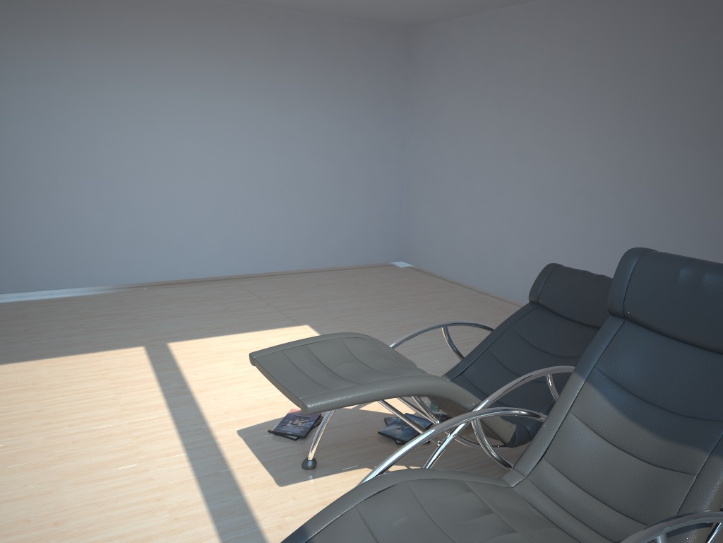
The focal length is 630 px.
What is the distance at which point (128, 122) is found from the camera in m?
6.23

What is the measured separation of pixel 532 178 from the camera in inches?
240

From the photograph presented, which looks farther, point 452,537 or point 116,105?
point 116,105

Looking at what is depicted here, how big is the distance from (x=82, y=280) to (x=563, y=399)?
17.4 feet

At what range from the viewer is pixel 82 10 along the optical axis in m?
5.83

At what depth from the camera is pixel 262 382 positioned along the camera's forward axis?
4214 millimetres

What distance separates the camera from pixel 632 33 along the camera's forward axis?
504 cm

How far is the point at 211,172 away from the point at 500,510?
17.7 ft

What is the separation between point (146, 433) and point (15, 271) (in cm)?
342

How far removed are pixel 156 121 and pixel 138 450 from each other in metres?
4.04

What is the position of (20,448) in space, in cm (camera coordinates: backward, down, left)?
(-325, 92, 177)

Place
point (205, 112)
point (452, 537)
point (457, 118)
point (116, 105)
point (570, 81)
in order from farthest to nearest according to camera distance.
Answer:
point (457, 118), point (205, 112), point (116, 105), point (570, 81), point (452, 537)

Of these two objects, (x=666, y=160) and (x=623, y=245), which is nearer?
(x=666, y=160)

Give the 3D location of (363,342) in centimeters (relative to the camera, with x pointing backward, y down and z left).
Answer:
(-295, 33, -1)

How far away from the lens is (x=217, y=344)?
493 centimetres

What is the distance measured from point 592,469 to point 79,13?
5.86 m

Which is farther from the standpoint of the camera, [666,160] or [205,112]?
[205,112]

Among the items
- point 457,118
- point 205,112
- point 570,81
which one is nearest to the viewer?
point 570,81

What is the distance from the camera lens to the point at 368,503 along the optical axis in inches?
77.6

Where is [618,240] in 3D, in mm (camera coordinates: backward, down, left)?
(-5301, -266, -2179)

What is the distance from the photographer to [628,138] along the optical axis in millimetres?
5151

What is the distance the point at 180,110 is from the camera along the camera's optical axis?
21.2ft

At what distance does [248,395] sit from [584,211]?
11.2ft
